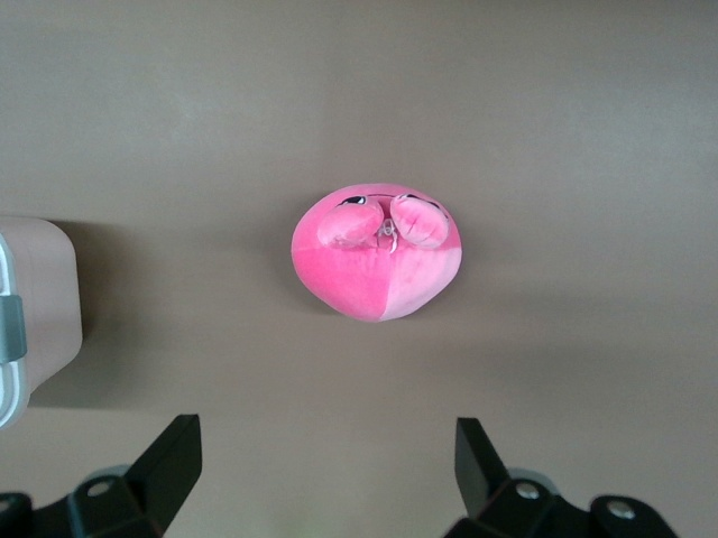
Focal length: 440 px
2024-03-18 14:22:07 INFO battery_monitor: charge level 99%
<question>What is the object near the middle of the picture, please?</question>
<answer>A pink plush toy.</answer>
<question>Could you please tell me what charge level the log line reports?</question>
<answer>The log line reports a charge level of 99%.</answer>
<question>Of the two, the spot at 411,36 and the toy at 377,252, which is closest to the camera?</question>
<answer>toy at 377,252</answer>
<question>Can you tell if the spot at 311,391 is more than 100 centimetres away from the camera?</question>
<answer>No</answer>
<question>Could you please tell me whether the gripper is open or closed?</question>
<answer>The gripper is open.</answer>
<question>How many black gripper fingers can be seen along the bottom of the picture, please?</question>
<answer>Two gripper fingers.</answer>
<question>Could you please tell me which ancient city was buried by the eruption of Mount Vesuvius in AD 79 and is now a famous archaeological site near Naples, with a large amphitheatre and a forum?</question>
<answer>That city was Pompeii.</answer>
